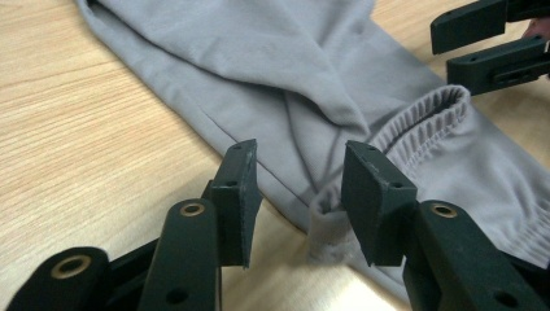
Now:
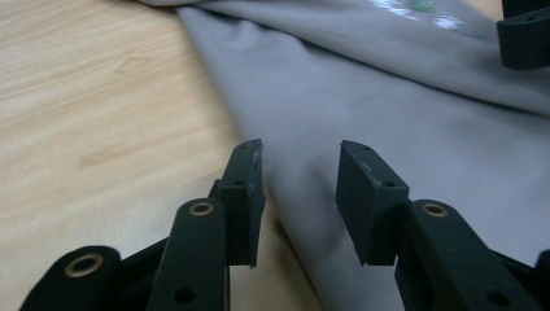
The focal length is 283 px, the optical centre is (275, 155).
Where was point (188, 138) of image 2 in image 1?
[71, 76]
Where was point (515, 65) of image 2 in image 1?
moved
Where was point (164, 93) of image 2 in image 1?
[40, 38]
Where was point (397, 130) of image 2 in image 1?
[263, 62]
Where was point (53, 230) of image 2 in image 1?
out of view
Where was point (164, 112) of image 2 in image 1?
[41, 54]
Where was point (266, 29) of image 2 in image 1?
out of view
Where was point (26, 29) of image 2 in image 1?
out of view
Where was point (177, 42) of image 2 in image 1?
out of view
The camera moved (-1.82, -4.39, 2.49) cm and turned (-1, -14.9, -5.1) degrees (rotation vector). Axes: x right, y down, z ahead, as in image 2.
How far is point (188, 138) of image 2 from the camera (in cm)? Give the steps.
Match in image 1: (71, 76)
Lens distortion: small
Without the rotation = (71, 76) rotated by (1, 14.9, 5.1) degrees = (173, 69)
Parallax in y = 69 - 138 = -69 px
Pixels from centre = 69 - 155 = -86 px
Depth = (focal length * move down - pixels from centre * move ahead) / parallax = (283 * (-4.39) - (-86) * 2.49) / (-69) = (-1242.37 - (-214.14)) / (-69) = -1028.23 / (-69) = 14.9 cm
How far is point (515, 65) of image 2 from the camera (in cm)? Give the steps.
Match in image 1: it moved, so can't triangulate
Estimated depth ~ 12.3 cm
